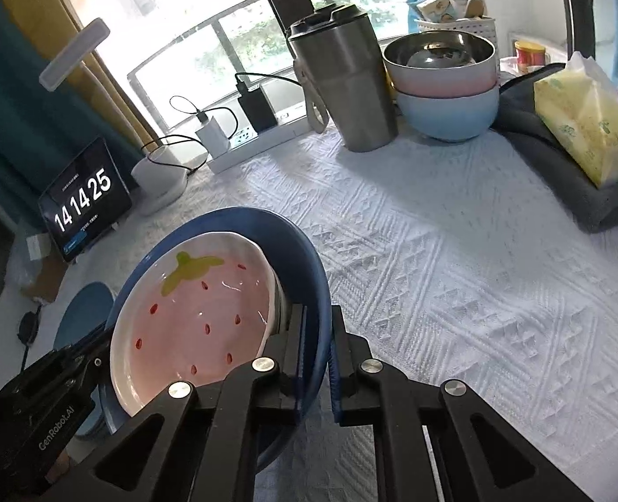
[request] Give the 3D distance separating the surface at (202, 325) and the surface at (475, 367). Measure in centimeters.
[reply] 18.0 cm
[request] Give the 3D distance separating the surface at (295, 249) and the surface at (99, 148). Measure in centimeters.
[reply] 52.7 cm
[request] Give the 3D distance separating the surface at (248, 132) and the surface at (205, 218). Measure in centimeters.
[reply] 28.3 cm
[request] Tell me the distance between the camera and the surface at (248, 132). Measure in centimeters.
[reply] 40.3 cm
